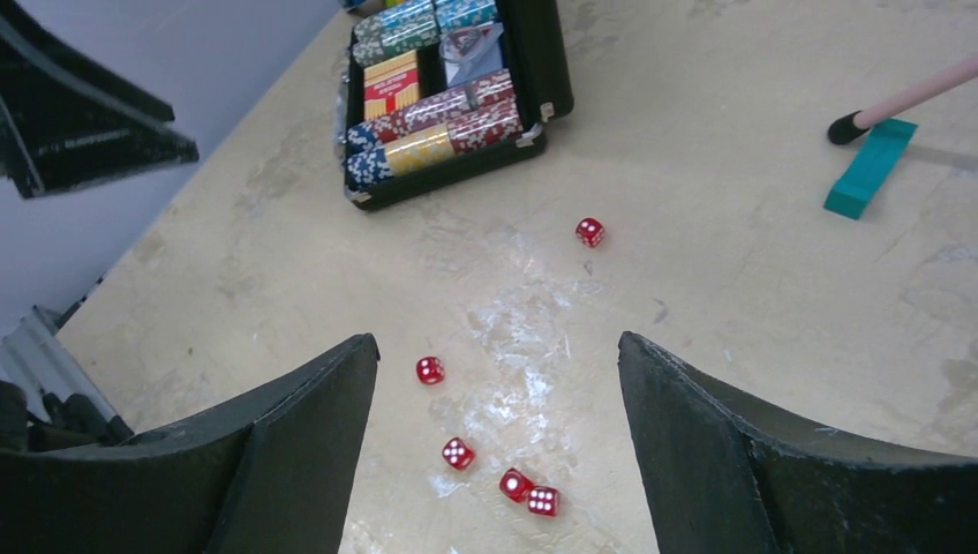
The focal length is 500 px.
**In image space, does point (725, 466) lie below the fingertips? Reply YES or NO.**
YES.

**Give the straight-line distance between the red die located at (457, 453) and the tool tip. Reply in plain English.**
The separation between the fingertips and the red die located at (457, 453) measures 237 mm.

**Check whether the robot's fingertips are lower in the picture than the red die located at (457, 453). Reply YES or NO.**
NO.

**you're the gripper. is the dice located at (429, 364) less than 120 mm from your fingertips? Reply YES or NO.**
NO

